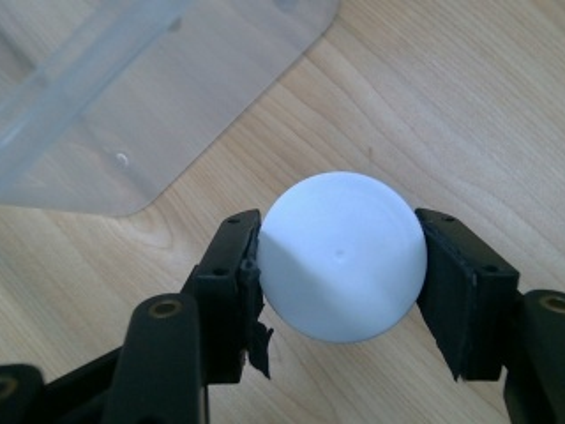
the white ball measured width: 35 mm
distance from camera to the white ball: 79 mm
